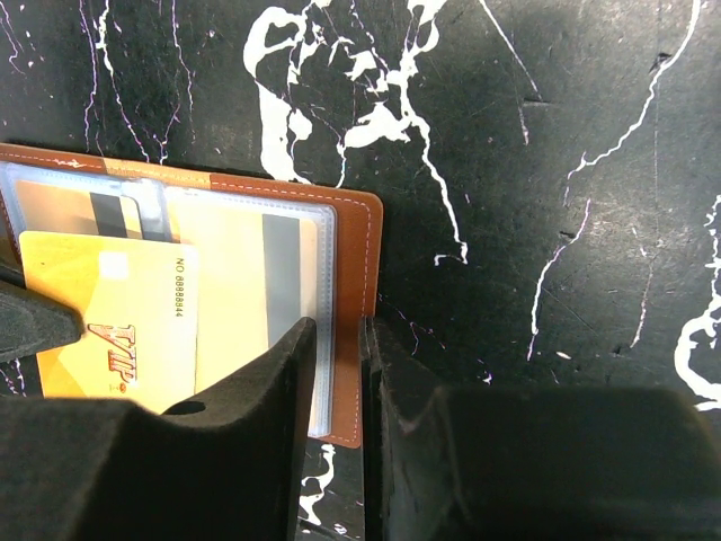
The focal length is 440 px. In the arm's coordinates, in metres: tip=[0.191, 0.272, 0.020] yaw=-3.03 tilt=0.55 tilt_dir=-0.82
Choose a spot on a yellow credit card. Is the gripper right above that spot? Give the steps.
Yellow credit card: pixel (131, 287)
Spot straight below the gripper: (341, 319)
Gap right in the image ≈ -0.069 m
Gap up in the image ≈ 0.009 m
Image right, in the arm's axes = (cos(yaw), sin(yaw)) = (cos(-3.03), sin(-3.03)) = (-0.994, -0.111)
Image up, in the arm's axes = (-sin(yaw), cos(yaw)) = (0.111, -0.994)
Move = gap right × image right + gap up × image up = -0.069 × (-0.994, -0.111) + 0.009 × (0.111, -0.994) = (0.070, -0.001) m
Target = tip + move = (0.191, 0.272) + (0.070, -0.001) = (0.261, 0.271) m
Length of the move = √(0.070² + (-0.001)²) = 0.070 m
Lined up (within 0.02 m)? 0.070 ≥ 0.02, so no
